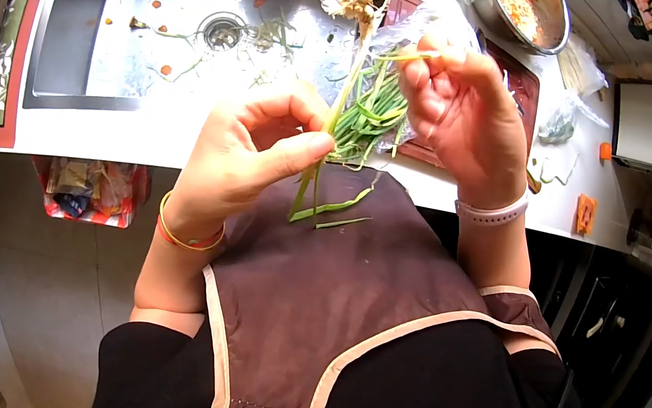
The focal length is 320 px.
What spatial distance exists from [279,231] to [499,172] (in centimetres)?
18.5

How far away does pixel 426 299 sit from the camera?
0.226m

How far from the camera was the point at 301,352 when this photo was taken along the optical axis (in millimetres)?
182

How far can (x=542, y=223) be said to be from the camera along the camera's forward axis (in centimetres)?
65.8

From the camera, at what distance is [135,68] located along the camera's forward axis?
0.545 metres

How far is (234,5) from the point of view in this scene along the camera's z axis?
1.866 feet

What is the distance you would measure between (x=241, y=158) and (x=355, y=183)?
0.794 ft

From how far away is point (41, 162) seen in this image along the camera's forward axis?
0.423m

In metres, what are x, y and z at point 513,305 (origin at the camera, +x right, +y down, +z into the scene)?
(0.188, 0.094, 0.259)

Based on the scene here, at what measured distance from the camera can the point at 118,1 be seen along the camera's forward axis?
1.576 ft

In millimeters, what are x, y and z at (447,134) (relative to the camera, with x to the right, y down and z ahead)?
(87, -49, 210)

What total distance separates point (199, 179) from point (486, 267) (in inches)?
10.38

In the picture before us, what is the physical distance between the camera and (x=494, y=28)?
0.486 metres

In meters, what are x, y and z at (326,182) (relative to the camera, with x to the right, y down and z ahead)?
(0.000, -0.025, 0.376)

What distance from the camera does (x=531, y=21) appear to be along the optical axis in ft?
1.544

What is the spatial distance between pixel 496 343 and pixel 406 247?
11.9 centimetres

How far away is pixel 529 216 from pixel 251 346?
2.317 feet
